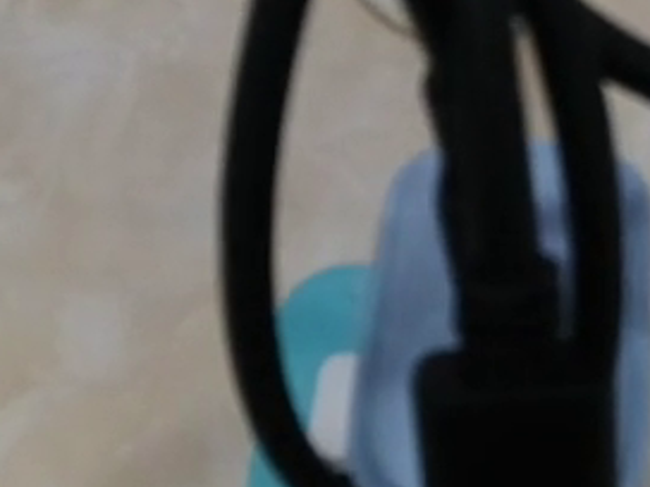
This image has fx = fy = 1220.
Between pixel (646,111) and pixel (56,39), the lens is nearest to pixel (646,111).
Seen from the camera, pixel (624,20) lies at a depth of 0.220 metres.
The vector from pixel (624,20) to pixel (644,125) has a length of 0.024 metres.
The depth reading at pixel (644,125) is 0.207 metres.
